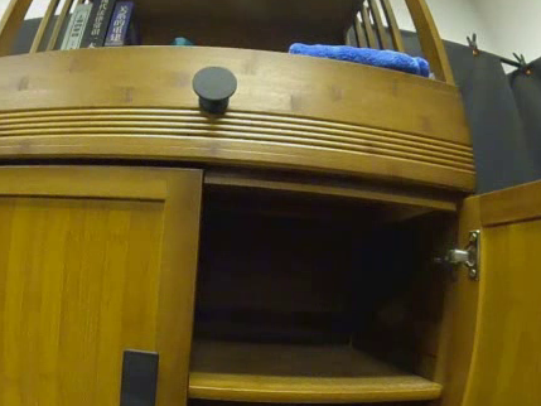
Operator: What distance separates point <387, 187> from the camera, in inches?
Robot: I'd estimate 15.5 in.
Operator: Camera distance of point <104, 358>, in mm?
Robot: 313 mm or so.
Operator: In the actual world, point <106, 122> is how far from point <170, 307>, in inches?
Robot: About 8.3 in, straight-line.
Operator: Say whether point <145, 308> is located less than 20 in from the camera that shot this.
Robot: yes
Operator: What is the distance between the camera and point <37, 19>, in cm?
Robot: Around 97.6 cm.
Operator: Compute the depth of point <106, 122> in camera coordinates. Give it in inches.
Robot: Estimated at 14.4 in.
